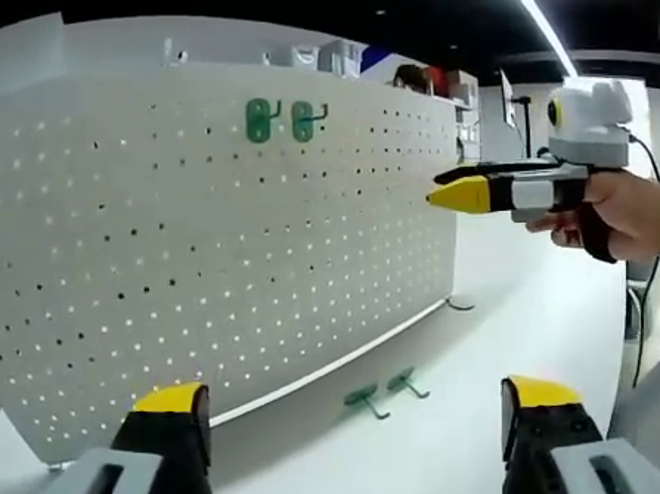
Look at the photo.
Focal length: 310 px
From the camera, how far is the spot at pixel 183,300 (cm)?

Roughly 26.8 cm.

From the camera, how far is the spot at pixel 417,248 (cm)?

Roughly 47.8 cm.

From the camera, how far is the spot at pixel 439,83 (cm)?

Roughly 395.2 cm.

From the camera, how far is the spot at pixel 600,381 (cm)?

Roughly 27.0 cm.

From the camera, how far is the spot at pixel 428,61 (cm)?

Roughly 387.6 cm.

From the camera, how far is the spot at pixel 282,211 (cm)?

Roughly 31.8 cm.

